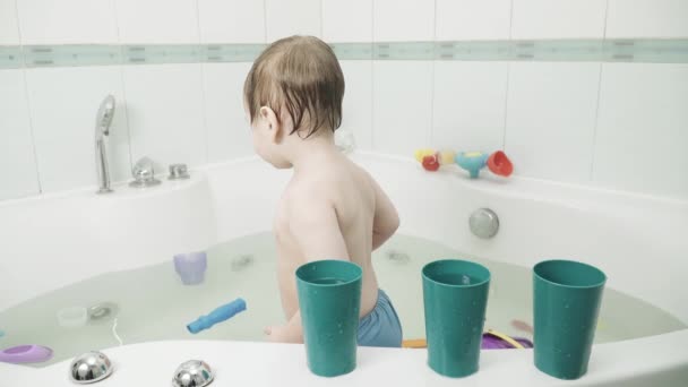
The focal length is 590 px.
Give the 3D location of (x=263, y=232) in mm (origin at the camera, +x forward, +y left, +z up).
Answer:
(1886, 260, -126)

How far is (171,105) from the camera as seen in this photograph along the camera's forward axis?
5.91ft

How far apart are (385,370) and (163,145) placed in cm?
135

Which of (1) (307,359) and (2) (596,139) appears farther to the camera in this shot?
(2) (596,139)

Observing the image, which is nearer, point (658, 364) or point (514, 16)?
point (658, 364)

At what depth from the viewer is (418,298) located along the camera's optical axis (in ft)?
5.19

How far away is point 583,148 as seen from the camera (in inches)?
62.0

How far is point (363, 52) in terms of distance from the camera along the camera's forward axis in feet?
6.77

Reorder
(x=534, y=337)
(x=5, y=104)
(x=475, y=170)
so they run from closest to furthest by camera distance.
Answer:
(x=534, y=337)
(x=5, y=104)
(x=475, y=170)

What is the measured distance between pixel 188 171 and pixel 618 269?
1.26 metres

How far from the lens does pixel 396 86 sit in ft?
6.52

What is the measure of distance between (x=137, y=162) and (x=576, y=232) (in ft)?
4.00

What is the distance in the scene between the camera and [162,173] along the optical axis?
181 cm

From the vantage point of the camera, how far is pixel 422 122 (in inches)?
76.1

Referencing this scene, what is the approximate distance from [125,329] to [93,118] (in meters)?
0.59

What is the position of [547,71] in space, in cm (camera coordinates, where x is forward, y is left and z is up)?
(160, -56, 33)

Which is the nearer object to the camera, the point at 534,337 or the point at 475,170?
the point at 534,337

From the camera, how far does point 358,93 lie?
2119 mm

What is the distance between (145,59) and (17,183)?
50 cm

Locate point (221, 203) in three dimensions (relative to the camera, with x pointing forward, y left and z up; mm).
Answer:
(1825, 383, -30)

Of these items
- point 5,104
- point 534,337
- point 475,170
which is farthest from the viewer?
point 475,170

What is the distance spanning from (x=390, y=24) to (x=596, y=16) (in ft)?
2.25

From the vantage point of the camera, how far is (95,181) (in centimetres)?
166
